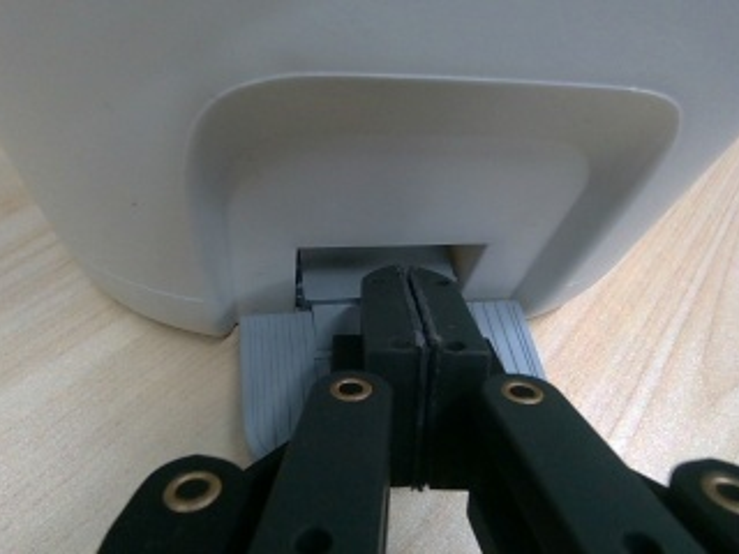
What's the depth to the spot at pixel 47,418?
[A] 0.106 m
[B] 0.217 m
A
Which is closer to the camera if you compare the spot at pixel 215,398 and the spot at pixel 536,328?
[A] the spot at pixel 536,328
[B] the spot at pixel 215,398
B
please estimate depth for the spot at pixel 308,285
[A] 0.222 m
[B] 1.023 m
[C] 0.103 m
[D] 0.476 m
C
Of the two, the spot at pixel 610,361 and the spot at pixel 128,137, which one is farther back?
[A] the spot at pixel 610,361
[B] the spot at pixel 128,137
A
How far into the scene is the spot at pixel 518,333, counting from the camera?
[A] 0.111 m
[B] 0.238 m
A
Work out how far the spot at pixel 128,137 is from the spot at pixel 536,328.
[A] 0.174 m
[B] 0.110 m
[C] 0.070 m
B
